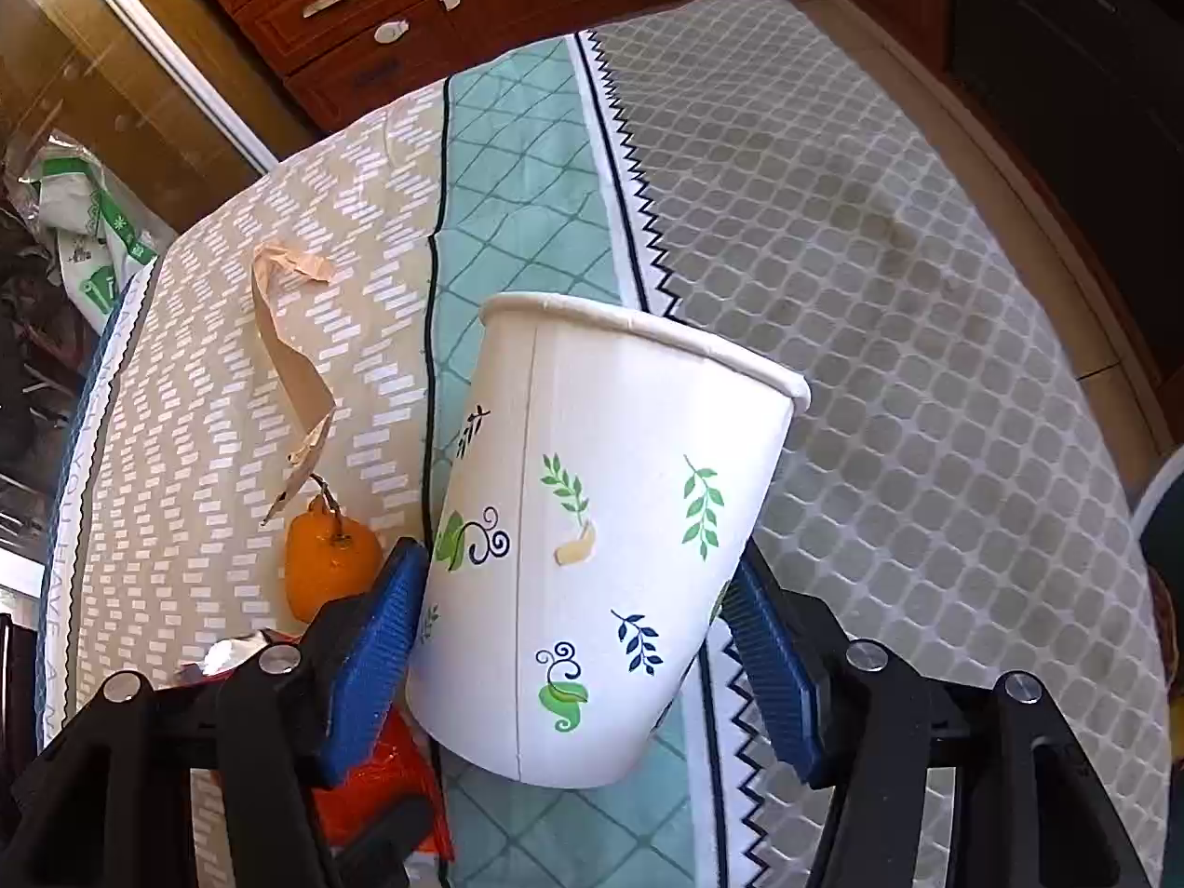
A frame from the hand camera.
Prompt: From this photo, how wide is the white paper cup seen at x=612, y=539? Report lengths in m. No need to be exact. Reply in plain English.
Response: The white paper cup seen at x=612, y=539 has a width of 0.05 m.

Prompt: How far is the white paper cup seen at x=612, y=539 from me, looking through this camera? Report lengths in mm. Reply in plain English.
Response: The white paper cup seen at x=612, y=539 is at a depth of 86 mm.

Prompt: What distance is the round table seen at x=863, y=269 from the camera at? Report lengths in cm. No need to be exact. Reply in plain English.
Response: Seen from the camera, the round table seen at x=863, y=269 lies at a depth of 17 cm.

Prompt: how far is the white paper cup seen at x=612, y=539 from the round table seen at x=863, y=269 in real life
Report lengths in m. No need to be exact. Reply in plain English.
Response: A string stretched from the round table seen at x=863, y=269 to the white paper cup seen at x=612, y=539 would measure 0.14 m.

